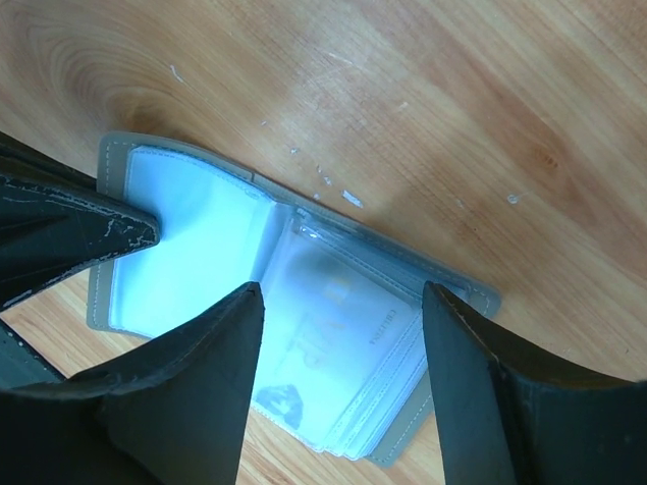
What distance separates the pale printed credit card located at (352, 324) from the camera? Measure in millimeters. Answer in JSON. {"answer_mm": 169}
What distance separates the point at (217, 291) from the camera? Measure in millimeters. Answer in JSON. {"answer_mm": 187}
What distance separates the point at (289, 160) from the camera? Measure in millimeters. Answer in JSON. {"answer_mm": 159}
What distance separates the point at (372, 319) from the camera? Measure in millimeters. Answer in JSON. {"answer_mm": 166}
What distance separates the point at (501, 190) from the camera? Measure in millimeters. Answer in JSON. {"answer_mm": 138}
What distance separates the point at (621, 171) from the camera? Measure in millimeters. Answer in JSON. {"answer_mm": 124}
